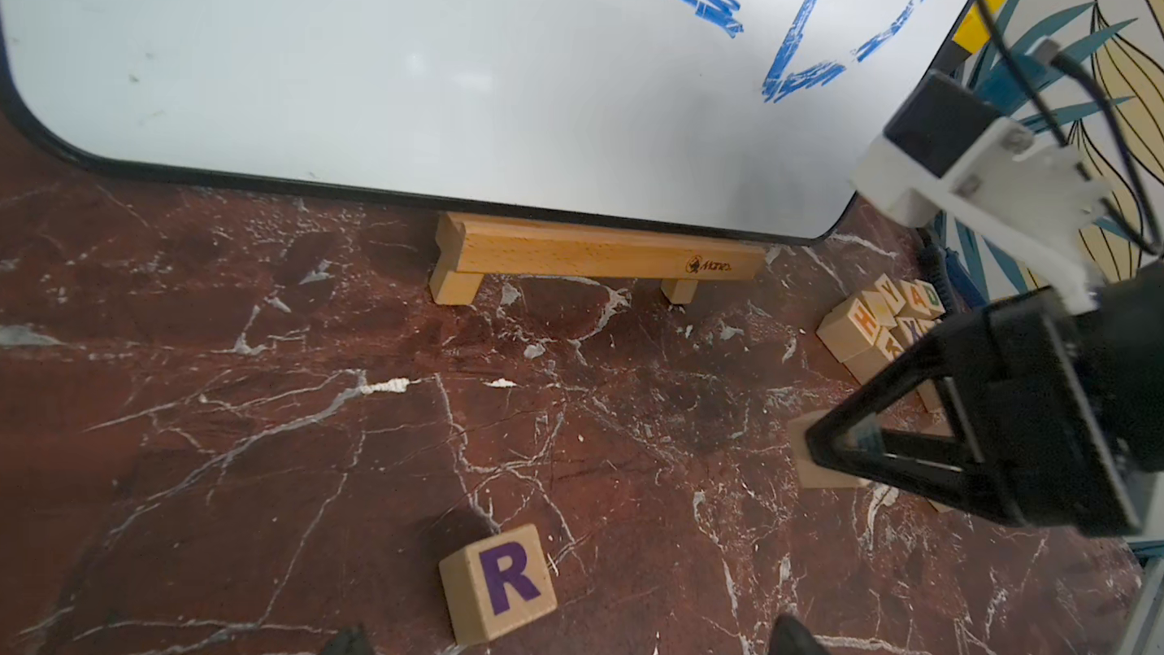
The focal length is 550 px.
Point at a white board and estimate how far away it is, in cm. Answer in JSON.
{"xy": [631, 32], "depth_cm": 22.4}
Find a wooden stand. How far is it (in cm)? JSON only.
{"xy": [485, 246], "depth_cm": 22.1}
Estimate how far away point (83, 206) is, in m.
0.203
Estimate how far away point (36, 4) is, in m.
0.138
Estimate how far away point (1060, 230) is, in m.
0.185
